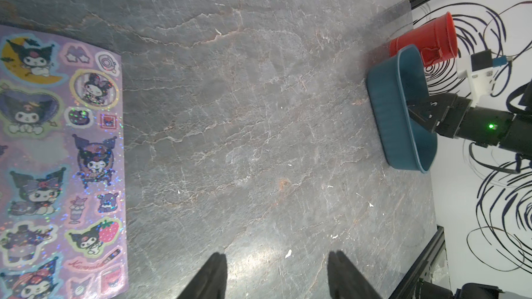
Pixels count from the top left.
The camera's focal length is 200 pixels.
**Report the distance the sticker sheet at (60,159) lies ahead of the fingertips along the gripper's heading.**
Around 0.051 m to go.

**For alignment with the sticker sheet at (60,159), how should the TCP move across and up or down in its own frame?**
Go 0.144 m left and 0.023 m up.

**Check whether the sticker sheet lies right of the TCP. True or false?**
false

